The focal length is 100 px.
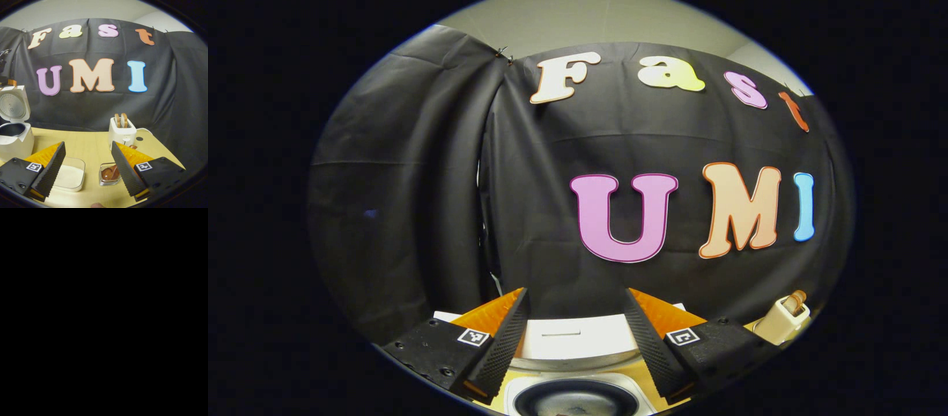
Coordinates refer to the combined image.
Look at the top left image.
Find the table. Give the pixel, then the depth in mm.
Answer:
(90, 144), 538 mm

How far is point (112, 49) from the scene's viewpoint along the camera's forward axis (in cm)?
71.7

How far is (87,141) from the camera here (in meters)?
0.567

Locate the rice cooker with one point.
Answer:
[10, 135]

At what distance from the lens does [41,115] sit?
753 millimetres

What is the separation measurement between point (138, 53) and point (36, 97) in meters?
1.109

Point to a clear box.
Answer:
(71, 175)

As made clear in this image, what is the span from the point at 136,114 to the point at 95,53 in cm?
71.1

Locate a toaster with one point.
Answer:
[122, 131]

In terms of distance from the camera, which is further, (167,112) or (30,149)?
(167,112)

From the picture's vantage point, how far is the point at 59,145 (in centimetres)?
11.6

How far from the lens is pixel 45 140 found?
0.491 meters

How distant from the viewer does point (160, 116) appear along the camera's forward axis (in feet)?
2.577

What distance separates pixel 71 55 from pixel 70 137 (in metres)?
0.775

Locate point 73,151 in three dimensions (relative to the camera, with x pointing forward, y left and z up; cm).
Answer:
(44.6, 16.3, -31.0)

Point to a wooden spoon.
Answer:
[108,172]

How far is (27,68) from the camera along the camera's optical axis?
60.0 cm

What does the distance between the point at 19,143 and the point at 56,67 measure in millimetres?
734

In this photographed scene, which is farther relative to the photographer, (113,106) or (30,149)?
(113,106)

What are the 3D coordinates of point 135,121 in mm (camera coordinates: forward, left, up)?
(811, -294, -176)

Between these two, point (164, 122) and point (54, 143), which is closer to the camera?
point (54, 143)

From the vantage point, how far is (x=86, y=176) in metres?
0.279
